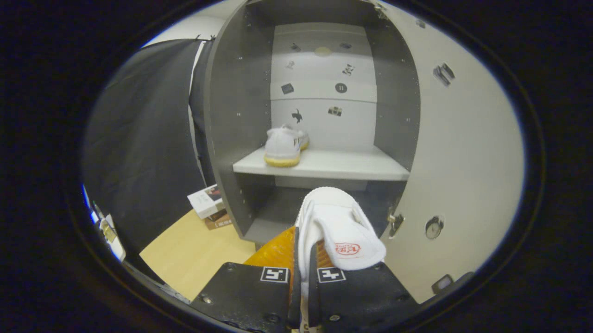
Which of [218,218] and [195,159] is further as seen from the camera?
[195,159]

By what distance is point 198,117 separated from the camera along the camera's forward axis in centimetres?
75.7

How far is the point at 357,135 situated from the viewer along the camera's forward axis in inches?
18.15

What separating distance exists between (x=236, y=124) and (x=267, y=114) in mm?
174

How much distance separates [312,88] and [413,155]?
372mm

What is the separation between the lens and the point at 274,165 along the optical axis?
0.907 ft

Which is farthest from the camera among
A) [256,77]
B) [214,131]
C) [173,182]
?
[173,182]

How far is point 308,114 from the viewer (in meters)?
0.456

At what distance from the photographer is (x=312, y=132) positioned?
48.0 centimetres

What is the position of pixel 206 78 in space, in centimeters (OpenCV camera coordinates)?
(-16.9, -19.4, 17.9)

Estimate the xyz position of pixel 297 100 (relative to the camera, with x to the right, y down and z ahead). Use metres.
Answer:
(-0.012, -0.267, 0.440)

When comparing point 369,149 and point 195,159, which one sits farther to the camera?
point 195,159

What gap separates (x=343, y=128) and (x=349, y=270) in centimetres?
46.6

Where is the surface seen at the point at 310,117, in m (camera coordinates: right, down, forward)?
(0.030, -0.205, 0.459)

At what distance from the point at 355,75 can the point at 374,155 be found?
0.314 metres

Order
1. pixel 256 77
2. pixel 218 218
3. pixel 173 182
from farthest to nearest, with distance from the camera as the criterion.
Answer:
pixel 173 182 → pixel 218 218 → pixel 256 77

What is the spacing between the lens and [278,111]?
464 mm

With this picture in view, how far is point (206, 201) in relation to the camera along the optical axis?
484mm

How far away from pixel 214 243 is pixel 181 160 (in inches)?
27.63

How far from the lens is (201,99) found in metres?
0.702

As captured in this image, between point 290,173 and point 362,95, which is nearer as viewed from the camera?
point 290,173

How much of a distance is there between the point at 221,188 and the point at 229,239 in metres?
0.308

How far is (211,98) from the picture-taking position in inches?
7.86
